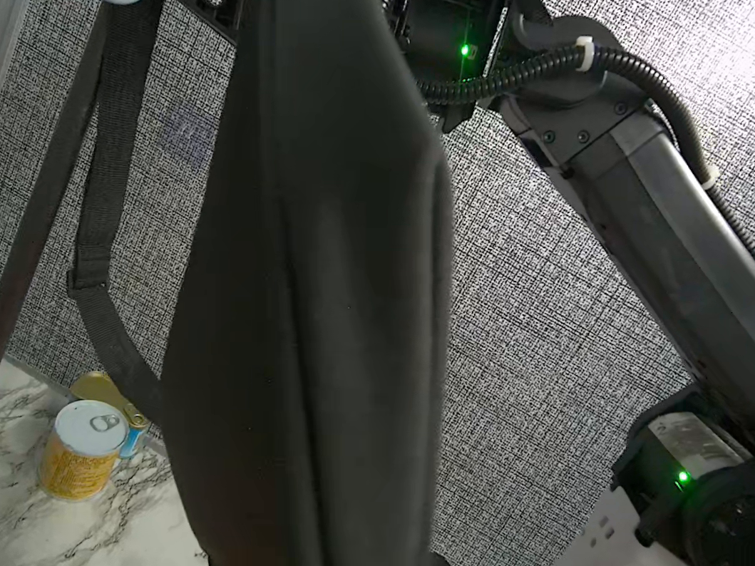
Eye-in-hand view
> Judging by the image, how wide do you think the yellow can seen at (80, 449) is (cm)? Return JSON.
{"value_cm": 6.7}
